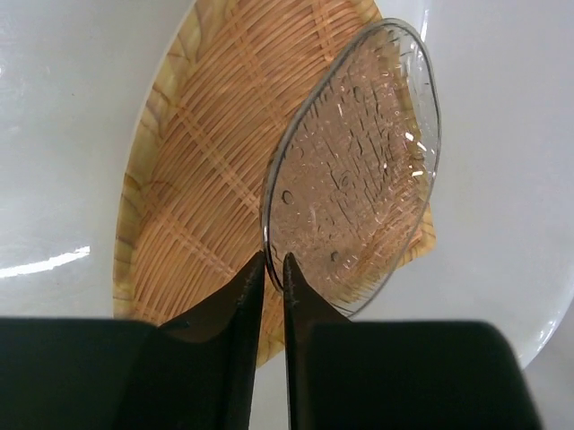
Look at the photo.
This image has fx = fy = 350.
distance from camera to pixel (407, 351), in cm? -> Roughly 3.2 centimetres.
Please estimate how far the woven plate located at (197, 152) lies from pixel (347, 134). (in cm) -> Roughly 7.8 centimetres.
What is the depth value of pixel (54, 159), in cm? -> Roughly 14.8 centimetres.
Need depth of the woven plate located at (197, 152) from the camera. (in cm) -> Roughly 15.8 centimetres.
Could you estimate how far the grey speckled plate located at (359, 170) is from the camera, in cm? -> Roughly 20.0 centimetres.
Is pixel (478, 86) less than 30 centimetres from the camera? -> Yes.
